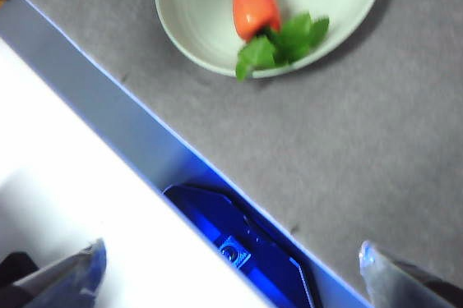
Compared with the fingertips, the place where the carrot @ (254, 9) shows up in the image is higher.
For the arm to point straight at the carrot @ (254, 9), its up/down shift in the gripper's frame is 92 millimeters up.
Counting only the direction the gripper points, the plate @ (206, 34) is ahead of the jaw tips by 256 millimeters.
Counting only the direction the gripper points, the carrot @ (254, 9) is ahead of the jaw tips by 211 millimeters.
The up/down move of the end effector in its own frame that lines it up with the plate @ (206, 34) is 74 millimeters up.
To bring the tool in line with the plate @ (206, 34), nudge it left.
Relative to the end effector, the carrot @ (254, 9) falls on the right.
